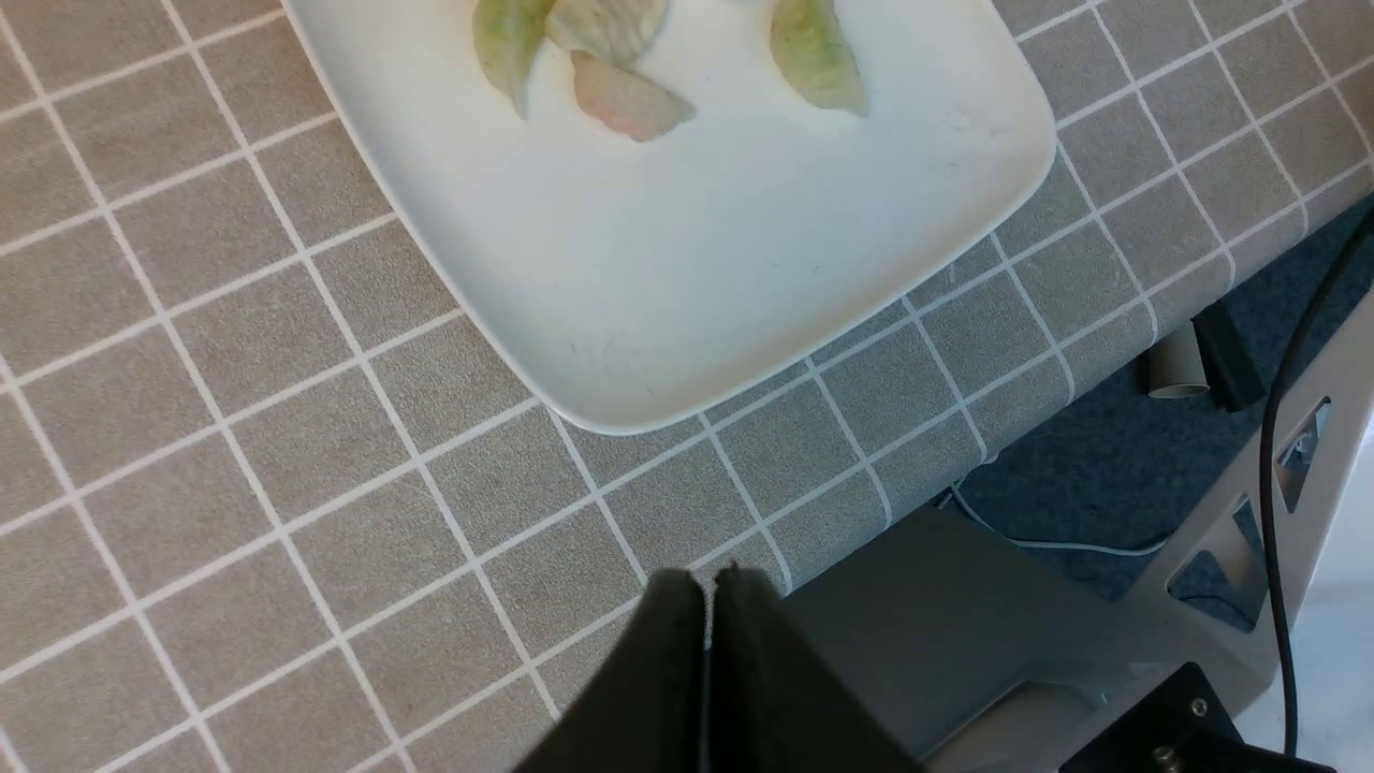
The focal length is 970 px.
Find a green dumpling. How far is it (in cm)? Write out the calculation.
Position in the image: (517, 39)
Edge pixels: (474, 43), (533, 58)
Span in the image = sqrt((533 - 474)^2 + (58 - 43)^2) = 61 px
Physical span: about 2.0 cm
Distance from the camera = focal length * physical span / span in the image = 970 * 2.0 / 61 = 31.8 cm
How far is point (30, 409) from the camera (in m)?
0.299
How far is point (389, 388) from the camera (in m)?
0.326
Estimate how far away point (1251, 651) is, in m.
0.513
